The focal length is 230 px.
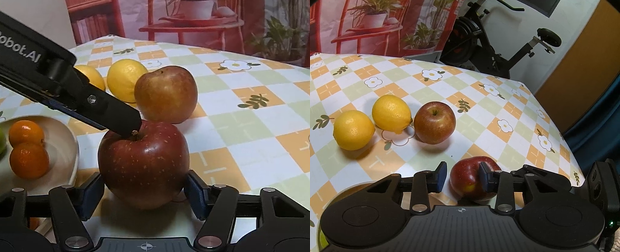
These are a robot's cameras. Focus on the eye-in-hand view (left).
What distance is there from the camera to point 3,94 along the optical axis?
38.6 cm

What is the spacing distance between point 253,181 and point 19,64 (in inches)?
6.93

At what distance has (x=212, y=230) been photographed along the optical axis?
0.064 m

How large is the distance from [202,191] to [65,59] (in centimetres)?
8.6

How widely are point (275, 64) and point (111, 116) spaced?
35.9 centimetres

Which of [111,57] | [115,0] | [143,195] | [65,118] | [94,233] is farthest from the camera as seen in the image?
[115,0]

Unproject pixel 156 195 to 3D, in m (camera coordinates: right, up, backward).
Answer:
(0.001, -0.038, -0.118)

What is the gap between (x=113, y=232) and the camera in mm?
146

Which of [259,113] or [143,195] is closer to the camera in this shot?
[143,195]

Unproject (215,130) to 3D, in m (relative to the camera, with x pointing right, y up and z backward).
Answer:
(0.062, -0.005, -0.228)

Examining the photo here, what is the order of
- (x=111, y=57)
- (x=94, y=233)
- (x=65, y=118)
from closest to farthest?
1. (x=94, y=233)
2. (x=65, y=118)
3. (x=111, y=57)

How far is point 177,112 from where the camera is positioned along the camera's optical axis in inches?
8.69

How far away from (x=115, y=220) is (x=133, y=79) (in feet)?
0.539

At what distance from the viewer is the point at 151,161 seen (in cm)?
11.5

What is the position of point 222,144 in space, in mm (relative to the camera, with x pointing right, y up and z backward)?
(65, -18, -209)

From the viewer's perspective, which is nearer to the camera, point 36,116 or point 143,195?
point 143,195

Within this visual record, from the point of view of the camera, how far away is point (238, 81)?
31.6 cm

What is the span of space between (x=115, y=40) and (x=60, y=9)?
696mm

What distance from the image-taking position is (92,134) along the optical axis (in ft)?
0.804

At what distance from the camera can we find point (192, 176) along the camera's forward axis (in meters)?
0.123

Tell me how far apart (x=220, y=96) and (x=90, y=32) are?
73.9 cm

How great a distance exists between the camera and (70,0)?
0.753m

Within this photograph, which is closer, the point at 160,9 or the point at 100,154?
the point at 100,154
